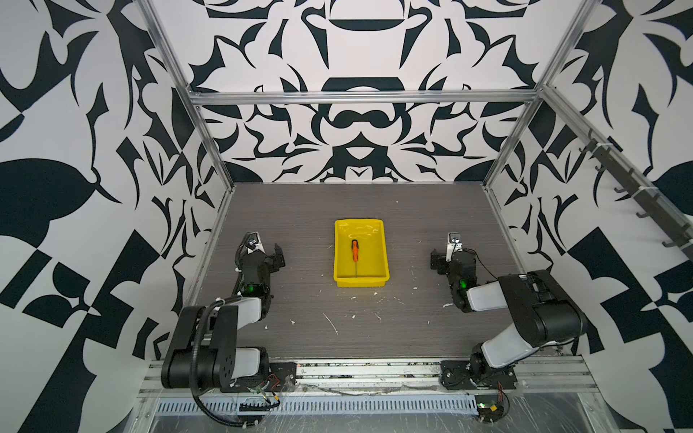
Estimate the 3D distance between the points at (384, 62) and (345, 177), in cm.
52.2
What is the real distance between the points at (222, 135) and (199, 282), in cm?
56.4
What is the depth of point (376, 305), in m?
0.889
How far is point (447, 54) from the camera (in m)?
0.864
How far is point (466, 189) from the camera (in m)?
1.245
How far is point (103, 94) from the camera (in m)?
0.635
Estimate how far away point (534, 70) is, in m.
0.903
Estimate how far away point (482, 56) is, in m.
0.872
